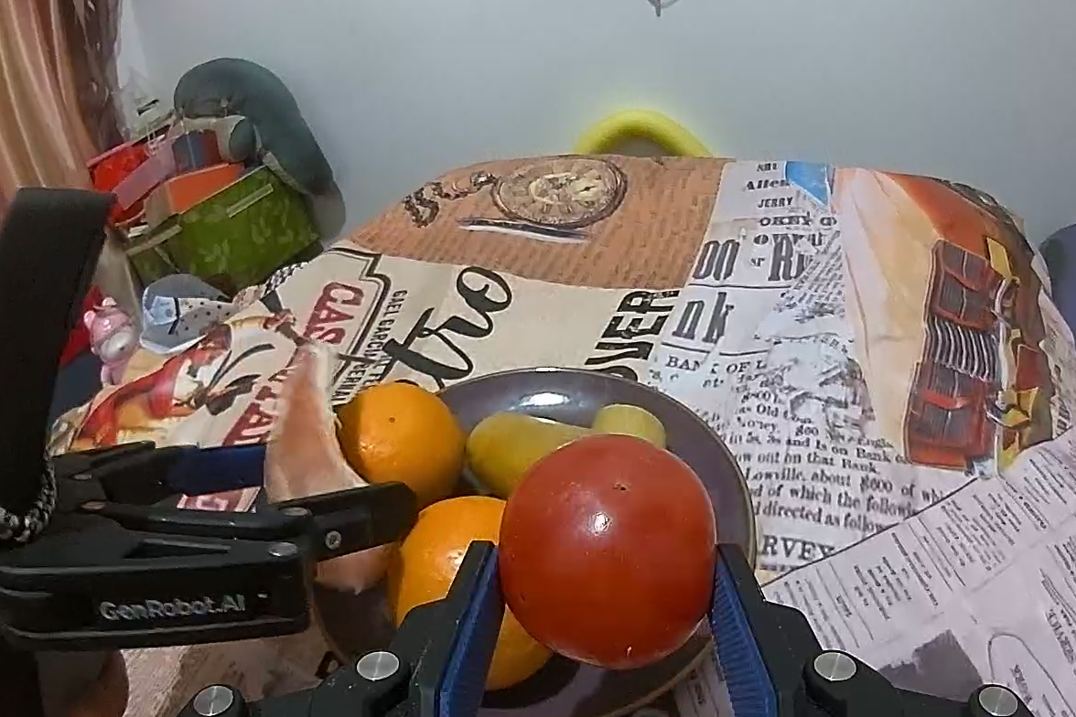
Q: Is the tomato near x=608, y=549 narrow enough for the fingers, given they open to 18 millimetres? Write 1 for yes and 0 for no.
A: 0
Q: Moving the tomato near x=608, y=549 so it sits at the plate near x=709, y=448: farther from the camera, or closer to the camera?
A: Farther
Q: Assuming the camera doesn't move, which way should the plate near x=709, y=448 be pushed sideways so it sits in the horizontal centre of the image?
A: Left
